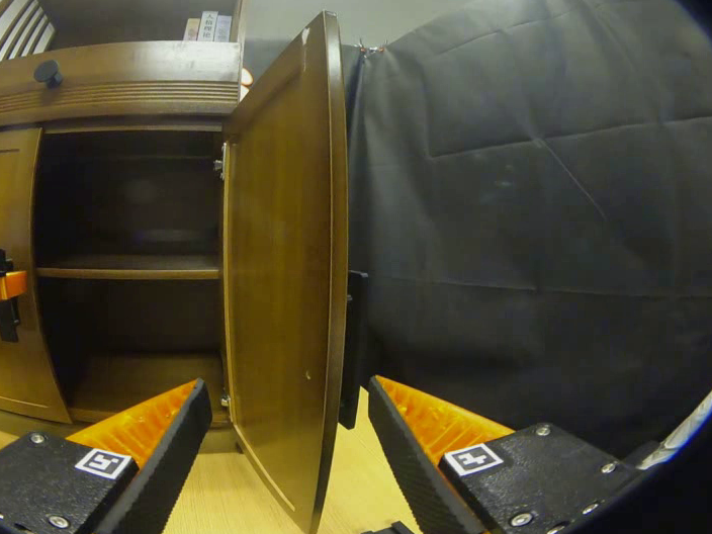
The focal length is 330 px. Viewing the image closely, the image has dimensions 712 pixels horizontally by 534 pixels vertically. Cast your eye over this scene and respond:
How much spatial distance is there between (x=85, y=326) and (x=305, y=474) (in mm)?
756

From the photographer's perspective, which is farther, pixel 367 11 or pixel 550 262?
pixel 367 11

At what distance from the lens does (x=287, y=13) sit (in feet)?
3.472

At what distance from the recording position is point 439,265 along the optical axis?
0.858 metres

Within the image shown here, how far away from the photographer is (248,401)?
36.0cm

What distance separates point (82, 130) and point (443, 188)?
0.837m

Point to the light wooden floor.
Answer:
(236,523)

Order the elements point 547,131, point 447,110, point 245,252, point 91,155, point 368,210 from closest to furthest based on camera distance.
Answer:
point 245,252, point 91,155, point 547,131, point 447,110, point 368,210

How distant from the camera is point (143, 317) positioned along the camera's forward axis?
2.262ft

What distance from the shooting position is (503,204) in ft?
2.346

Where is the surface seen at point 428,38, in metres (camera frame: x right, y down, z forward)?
(0.315, -0.891, 0.873)

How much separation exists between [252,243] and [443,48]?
102.7 cm

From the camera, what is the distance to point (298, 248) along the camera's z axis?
0.205 m

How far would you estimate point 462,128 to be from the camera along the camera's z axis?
79.4cm

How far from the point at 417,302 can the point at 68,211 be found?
0.952 meters

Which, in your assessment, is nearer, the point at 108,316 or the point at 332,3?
the point at 108,316

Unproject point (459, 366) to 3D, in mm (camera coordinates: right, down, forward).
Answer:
(277, 292, 784)

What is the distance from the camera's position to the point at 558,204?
601 millimetres
